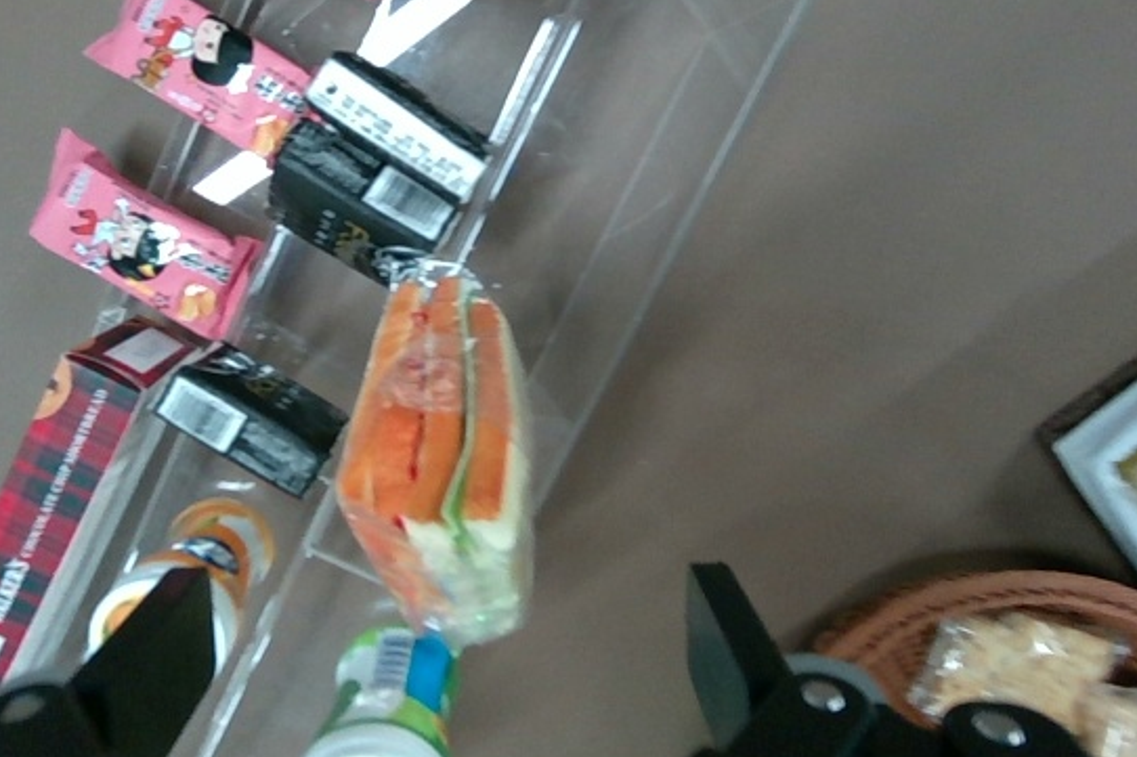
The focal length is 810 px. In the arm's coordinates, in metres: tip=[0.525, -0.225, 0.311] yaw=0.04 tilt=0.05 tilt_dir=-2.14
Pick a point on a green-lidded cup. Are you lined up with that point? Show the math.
Green-lidded cup: pixel (378, 732)
Spot straight below the gripper: (483, 436)
Gap right in the image ≈ -0.039 m
Gap up in the image ≈ -0.112 m
Image right, in the arm's axes = (cos(yaw), sin(yaw)) = (cos(0.04), sin(0.04)) = (0.999, 0.040)
Image up, in the arm's axes = (-sin(yaw), cos(yaw)) = (-0.040, 0.999)
Move = gap right × image right + gap up × image up = -0.039 × (0.999, 0.040) + (-0.112) × (-0.040, 0.999) = (-0.034, -0.113) m
Target = tip + move = (0.525, -0.225) + (-0.034, -0.113) = (0.491, -0.338) m
Length of the move = √((-0.034)² + (-0.113)²) = 0.118 m
Lined up (within 0.02 m)? 0.118 ≥ 0.02, so no
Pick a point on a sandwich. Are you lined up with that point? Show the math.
Sandwich: pixel (437, 483)
Spot straight below the gripper: (483, 436)
Gap right in the image ≈ -0.012 m
Gap up in the image ≈ -0.012 m
Image right, in the arm's axes = (cos(yaw), sin(yaw)) = (cos(0.04), sin(0.04)) = (0.999, 0.040)
Image up, in the arm's axes = (-sin(yaw), cos(yaw)) = (-0.040, 0.999)
Move = gap right × image right + gap up × image up = -0.012 × (0.999, 0.040) + (-0.012) × (-0.040, 0.999) = (-0.012, -0.012) m
Target = tip + move = (0.525, -0.225) + (-0.012, -0.012) = (0.513, -0.237) m
Length of the move = √((-0.012)² + (-0.012)²) = 0.017 m
Lined up (within 0.02 m)? 0.017 < 0.02, so yes
